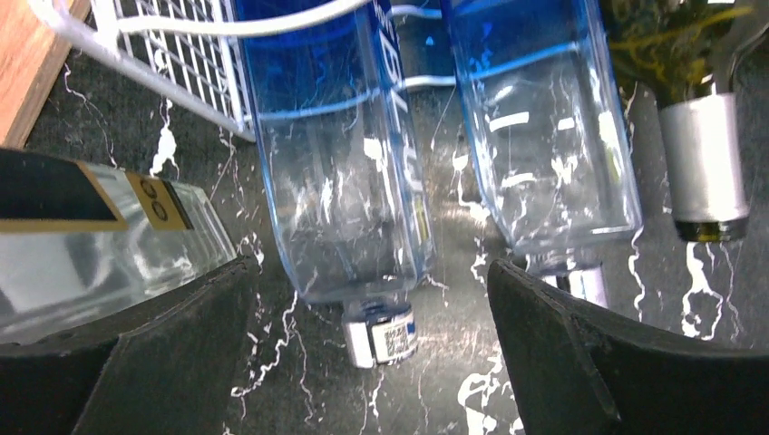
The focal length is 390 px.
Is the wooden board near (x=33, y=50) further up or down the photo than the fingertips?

In the photo, the wooden board near (x=33, y=50) appears further up.

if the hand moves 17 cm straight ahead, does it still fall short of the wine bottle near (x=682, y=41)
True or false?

False.

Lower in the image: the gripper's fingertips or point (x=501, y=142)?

In the image, the gripper's fingertips appear lower than point (x=501, y=142).

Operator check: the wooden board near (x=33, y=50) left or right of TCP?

Should be left.

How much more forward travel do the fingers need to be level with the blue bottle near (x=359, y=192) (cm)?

The blue bottle near (x=359, y=192): 2.6 cm.

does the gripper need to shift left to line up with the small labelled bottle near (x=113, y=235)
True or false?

True.

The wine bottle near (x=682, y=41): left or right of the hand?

Confirmed: right.

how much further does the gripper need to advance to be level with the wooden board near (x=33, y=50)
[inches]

Looks like 5.1 in.

